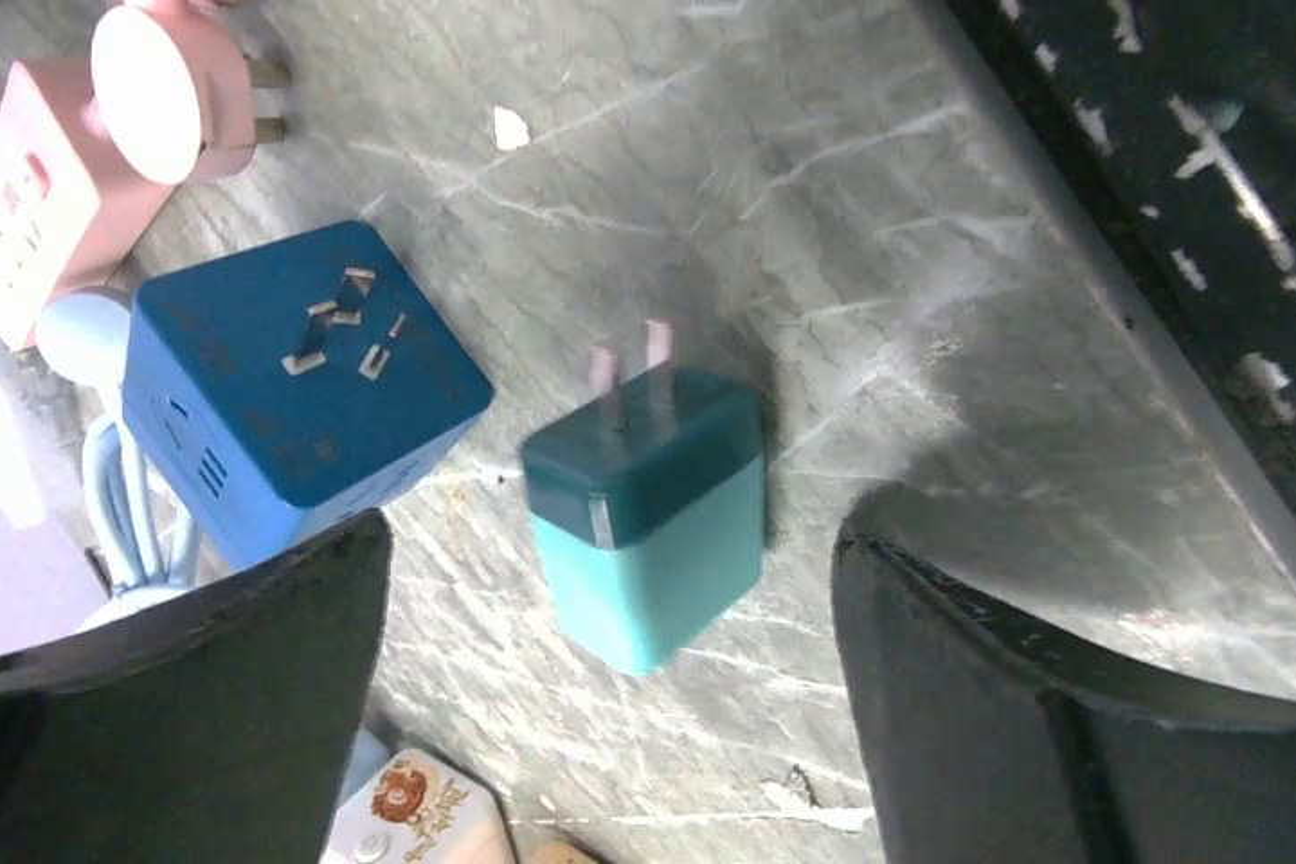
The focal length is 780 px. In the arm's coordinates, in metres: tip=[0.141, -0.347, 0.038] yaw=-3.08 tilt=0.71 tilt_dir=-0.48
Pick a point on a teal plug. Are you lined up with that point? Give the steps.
Teal plug: pixel (647, 522)
Spot straight below the gripper: (612, 527)
Error right in the picture: about 0.013 m
Error up in the picture: about 0.012 m
Picture right, in the arm's axes = (cos(yaw), sin(yaw)) = (cos(-3.08), sin(-3.08)) = (-0.998, -0.062)
Picture up, in the arm's axes = (-sin(yaw), cos(yaw)) = (0.062, -0.998)
Move = error right * picture right + error up * picture up = 0.013 * (-0.998, -0.062) + 0.012 * (0.062, -0.998) = (-0.012, -0.013) m
Target = tip + move = (0.141, -0.347) + (-0.012, -0.013) = (0.129, -0.360) m
Length of the move = sqrt((-0.012)^2 + (-0.013)^2) = 0.018 m
Lined up (within 0.02 m)? 0.018 < 0.02, so yes
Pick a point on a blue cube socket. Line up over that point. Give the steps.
Blue cube socket: pixel (299, 386)
Spot straight below the gripper: (612, 527)
Error right in the picture: about -0.074 m
Error up in the picture: about 0.014 m
Picture right, in the arm's axes = (cos(yaw), sin(yaw)) = (cos(-3.08), sin(-3.08)) = (-0.998, -0.062)
Picture up, in the arm's axes = (-sin(yaw), cos(yaw)) = (0.062, -0.998)
Move = error right * picture right + error up * picture up = -0.074 * (-0.998, -0.062) + 0.014 * (0.062, -0.998) = (0.075, -0.009) m
Target = tip + move = (0.141, -0.347) + (0.075, -0.009) = (0.216, -0.356) m
Length of the move = sqrt(0.075^2 + (-0.009)^2) = 0.076 m
Lined up already (within 0.02 m)? 0.076 >= 0.02, so no
